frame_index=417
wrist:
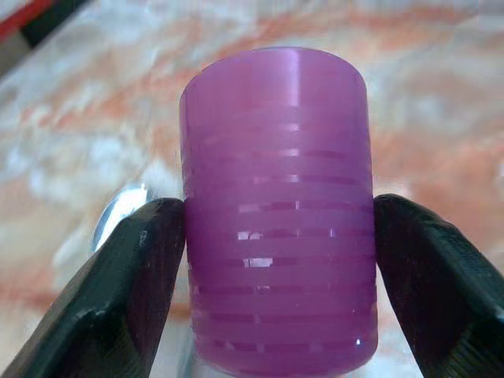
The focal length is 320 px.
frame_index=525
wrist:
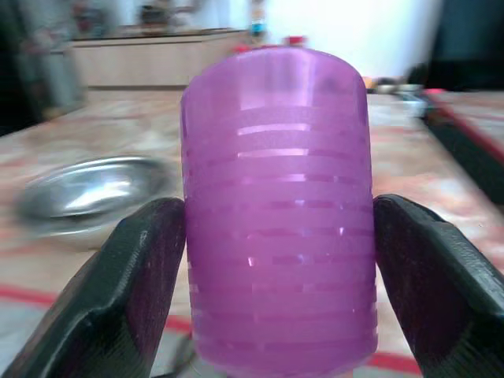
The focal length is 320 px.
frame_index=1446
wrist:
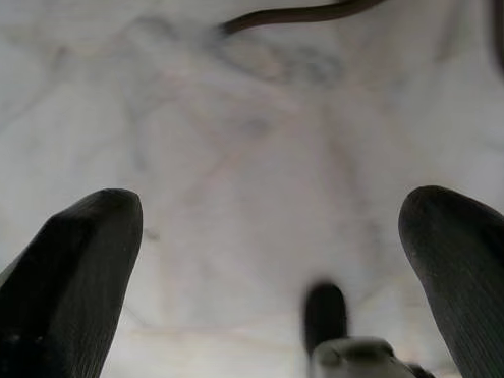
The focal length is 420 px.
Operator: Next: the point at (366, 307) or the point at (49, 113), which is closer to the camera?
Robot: the point at (366, 307)
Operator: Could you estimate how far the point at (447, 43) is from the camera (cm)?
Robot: about 75 centimeters
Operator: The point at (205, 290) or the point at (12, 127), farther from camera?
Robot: the point at (12, 127)
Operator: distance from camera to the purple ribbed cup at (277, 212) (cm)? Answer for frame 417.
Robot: about 8 centimeters
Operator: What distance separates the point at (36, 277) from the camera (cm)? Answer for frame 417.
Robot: about 19 centimeters
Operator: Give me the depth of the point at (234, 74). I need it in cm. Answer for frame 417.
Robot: about 9 centimeters
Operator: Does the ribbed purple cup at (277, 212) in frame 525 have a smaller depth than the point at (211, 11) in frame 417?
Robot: yes
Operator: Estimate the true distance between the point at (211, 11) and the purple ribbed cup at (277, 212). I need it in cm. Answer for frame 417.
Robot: about 42 centimeters
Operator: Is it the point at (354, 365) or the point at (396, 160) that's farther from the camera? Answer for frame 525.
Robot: the point at (396, 160)
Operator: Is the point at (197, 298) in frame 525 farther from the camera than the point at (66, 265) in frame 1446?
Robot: yes
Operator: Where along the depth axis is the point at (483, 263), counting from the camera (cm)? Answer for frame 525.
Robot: about 6 centimeters
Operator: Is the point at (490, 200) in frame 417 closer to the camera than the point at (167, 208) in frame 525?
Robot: no
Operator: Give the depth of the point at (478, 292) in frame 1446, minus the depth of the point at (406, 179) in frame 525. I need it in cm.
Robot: -37 centimeters
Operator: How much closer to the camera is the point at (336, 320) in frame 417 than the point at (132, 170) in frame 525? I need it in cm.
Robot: 29 centimeters
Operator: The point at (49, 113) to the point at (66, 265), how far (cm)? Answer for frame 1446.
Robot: about 82 centimeters
